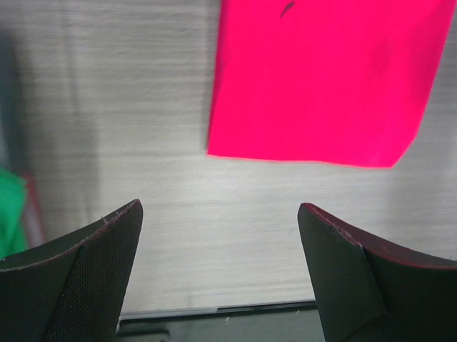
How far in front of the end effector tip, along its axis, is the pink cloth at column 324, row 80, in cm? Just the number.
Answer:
18.9
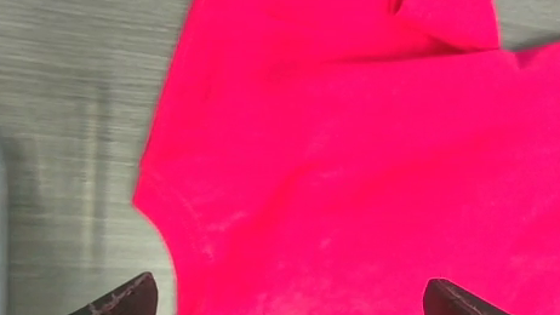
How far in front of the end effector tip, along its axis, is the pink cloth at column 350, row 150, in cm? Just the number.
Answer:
15.8
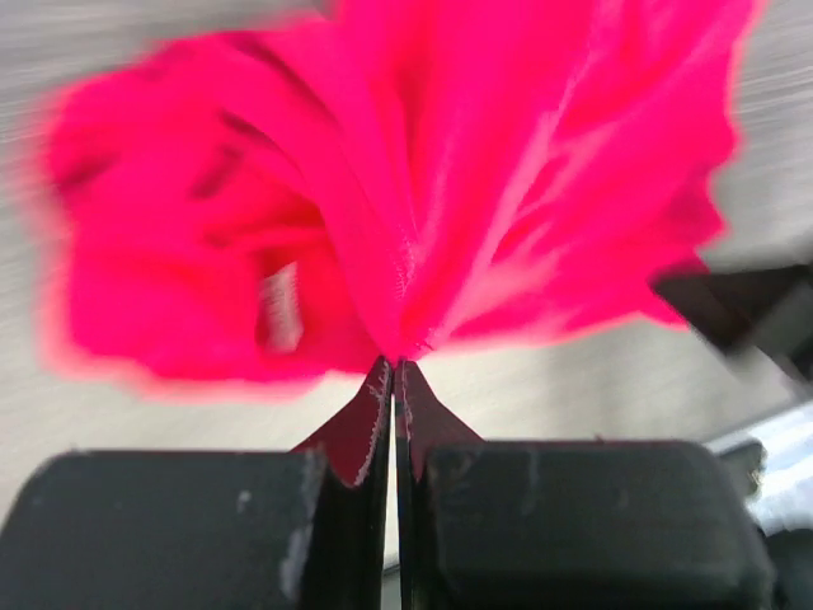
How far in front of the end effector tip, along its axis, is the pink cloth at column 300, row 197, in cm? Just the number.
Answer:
13.6
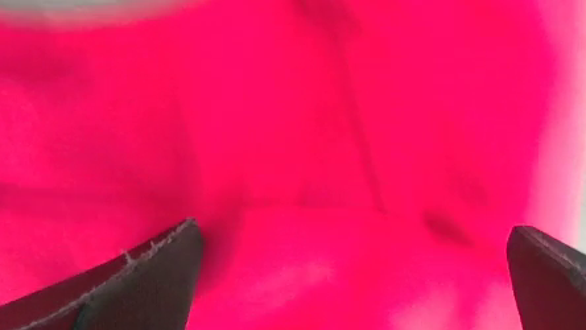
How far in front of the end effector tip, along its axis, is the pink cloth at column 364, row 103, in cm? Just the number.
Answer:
3.7
